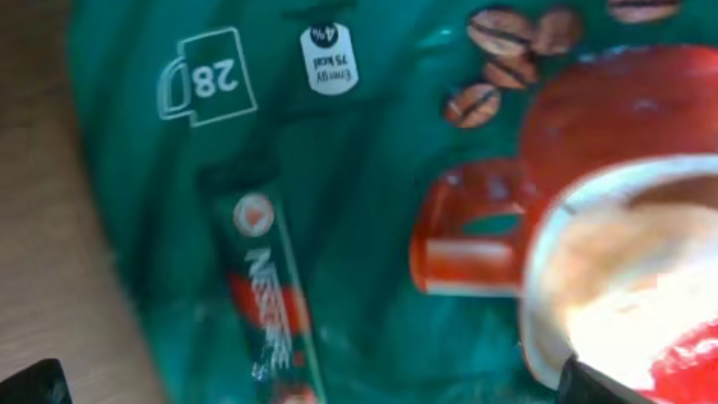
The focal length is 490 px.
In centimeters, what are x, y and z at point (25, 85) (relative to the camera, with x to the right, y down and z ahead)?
(-10.6, -3.7, 14.7)

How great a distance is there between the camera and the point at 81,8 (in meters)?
0.145

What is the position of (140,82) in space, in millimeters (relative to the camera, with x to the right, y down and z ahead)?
(-69, -38, 150)

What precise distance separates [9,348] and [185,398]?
6.4cm

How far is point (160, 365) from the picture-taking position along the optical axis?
6.66 inches

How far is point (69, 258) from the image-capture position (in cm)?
15.9

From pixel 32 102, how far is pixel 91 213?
0.131 ft

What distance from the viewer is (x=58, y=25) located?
0.145m

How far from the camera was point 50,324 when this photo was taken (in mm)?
162

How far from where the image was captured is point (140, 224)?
0.158 metres

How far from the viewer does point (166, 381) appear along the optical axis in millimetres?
171

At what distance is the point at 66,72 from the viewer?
0.148 metres

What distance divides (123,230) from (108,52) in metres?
0.058

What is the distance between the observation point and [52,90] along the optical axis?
0.486 ft

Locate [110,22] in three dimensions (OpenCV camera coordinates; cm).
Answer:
(-7.7, -5.6, 14.6)
